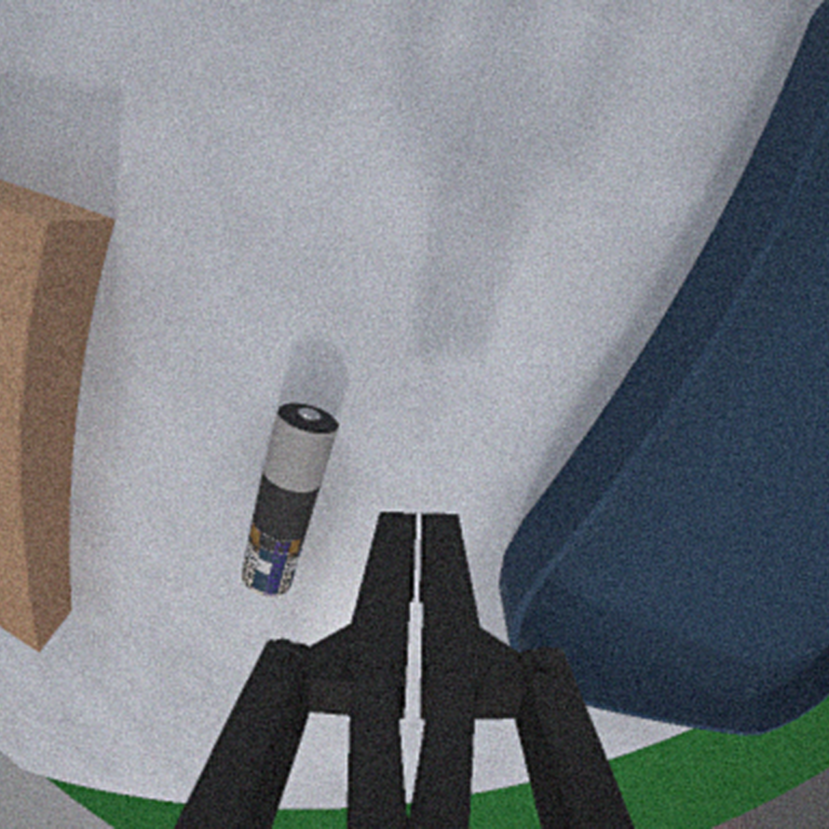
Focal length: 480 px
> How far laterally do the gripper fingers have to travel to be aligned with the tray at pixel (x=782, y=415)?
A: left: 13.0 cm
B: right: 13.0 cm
B
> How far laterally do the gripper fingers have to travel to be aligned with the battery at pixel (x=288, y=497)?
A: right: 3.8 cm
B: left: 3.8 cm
B
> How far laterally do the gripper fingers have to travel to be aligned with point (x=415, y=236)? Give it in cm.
Left: 0.2 cm.
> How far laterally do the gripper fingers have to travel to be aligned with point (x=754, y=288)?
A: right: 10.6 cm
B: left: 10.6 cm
A
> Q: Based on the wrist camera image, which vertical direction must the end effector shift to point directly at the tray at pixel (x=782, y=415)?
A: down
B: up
B
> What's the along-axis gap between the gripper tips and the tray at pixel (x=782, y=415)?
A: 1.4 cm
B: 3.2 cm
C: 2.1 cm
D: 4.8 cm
B
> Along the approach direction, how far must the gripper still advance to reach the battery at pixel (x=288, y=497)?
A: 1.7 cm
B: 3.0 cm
A
